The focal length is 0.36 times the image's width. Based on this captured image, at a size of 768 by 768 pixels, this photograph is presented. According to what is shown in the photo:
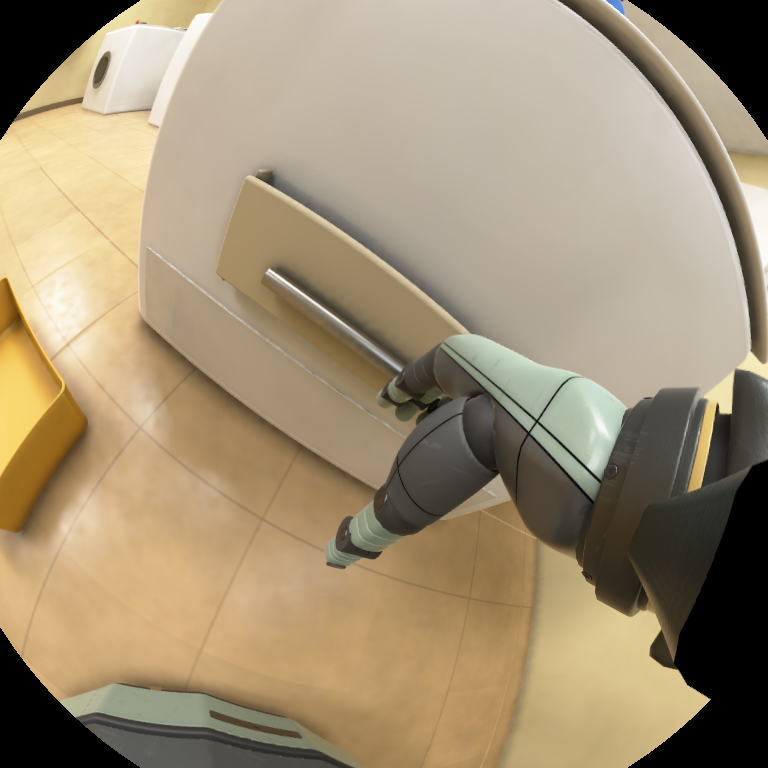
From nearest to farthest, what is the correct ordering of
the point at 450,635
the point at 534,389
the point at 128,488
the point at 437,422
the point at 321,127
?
the point at 534,389, the point at 437,422, the point at 321,127, the point at 128,488, the point at 450,635

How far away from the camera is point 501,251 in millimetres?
226

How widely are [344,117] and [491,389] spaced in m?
0.277

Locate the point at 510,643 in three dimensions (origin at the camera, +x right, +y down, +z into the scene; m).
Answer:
(0.411, 0.842, 0.533)

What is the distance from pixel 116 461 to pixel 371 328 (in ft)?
1.687

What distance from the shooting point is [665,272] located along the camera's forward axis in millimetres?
165

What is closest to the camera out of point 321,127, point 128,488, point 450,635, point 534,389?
point 534,389

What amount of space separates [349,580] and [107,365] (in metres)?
0.688

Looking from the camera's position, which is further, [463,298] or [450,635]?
[450,635]

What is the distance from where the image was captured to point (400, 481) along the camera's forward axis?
10.3cm

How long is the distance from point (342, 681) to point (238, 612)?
0.258m

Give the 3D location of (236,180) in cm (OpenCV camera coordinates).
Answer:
(-17.5, -24.1, 22.8)

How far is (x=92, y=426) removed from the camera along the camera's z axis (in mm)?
303

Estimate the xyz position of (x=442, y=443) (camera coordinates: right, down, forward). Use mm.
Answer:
(20, 20, 91)

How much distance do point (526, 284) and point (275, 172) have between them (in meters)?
0.292

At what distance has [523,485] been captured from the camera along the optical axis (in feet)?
0.218

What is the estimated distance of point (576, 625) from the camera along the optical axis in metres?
0.483

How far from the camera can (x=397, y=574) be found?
20.69 inches

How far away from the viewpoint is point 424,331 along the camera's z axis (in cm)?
27.3

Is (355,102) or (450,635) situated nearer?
(355,102)

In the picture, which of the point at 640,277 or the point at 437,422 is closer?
the point at 437,422

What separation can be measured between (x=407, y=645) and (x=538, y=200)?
31.63 inches

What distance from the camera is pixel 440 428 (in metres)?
0.094
